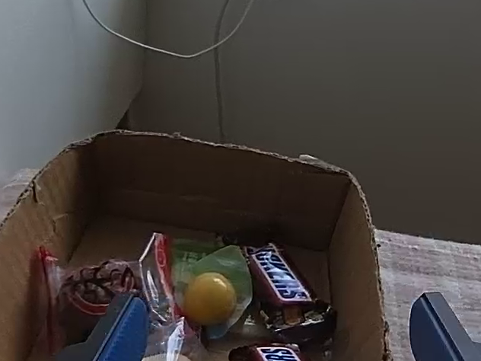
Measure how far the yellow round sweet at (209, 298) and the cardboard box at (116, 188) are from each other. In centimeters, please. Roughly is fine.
10 cm

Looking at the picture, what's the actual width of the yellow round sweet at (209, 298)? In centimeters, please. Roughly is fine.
3 cm

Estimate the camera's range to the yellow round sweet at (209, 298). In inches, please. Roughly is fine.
9 in

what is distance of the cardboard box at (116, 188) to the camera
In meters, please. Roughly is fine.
0.29 m

